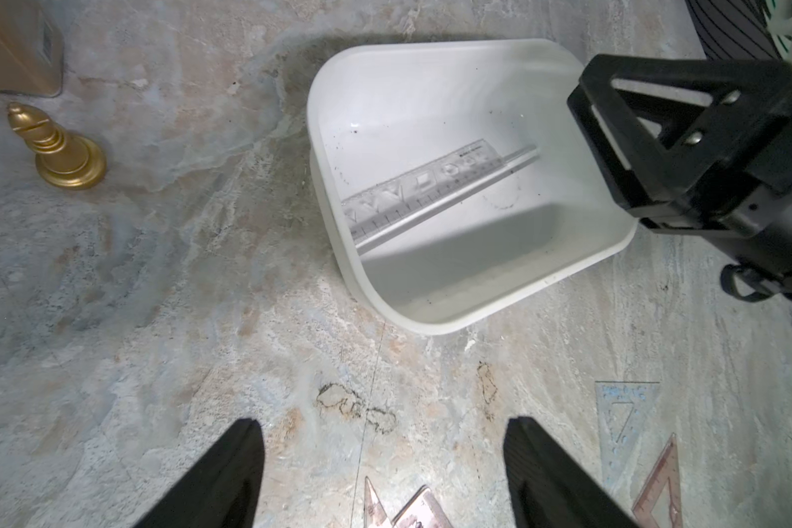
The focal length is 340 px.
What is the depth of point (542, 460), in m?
0.075
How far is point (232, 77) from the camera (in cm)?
23.4
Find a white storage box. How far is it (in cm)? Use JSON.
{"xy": [402, 103], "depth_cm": 26.2}
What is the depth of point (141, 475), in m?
0.172
